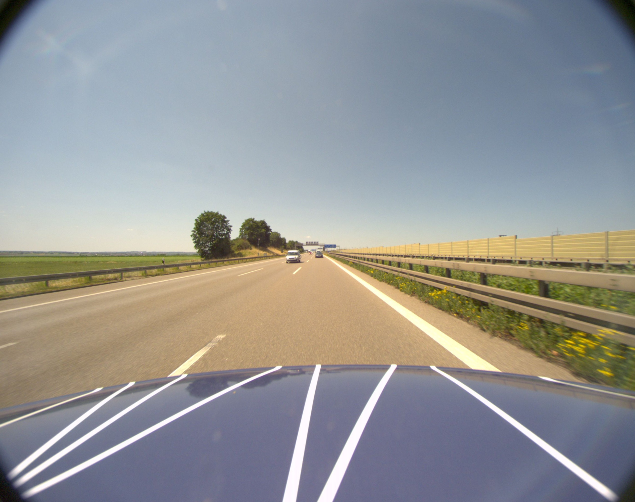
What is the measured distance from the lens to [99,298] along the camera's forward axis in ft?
29.8

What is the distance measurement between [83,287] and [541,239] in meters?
43.7

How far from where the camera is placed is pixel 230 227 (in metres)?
60.4

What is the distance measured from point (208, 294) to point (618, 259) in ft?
98.9

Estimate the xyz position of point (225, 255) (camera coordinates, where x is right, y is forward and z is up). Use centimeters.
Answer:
(-2541, 6062, -63)

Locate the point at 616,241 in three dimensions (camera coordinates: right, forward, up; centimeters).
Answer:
(2800, 2095, 116)

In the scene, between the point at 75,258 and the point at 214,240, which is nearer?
the point at 214,240

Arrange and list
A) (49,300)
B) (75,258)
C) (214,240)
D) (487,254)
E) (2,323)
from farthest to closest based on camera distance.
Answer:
(75,258) > (214,240) > (487,254) > (49,300) > (2,323)

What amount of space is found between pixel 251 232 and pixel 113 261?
36.5 m

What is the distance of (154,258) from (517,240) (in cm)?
8643

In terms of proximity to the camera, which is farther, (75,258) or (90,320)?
(75,258)

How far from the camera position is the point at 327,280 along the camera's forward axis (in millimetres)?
12433

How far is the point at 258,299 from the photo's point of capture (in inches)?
313

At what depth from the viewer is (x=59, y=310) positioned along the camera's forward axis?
7.23 m

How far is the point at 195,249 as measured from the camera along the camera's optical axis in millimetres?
57196

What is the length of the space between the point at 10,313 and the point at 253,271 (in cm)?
1377

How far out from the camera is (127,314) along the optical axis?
6.49 metres

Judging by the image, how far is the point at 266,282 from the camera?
1275 centimetres

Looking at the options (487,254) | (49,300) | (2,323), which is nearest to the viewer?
(2,323)

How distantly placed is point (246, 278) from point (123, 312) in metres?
8.25

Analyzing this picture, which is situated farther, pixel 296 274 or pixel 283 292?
pixel 296 274

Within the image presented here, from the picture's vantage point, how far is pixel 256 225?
75976mm

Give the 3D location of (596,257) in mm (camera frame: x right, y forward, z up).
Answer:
(28077, 22573, -371)
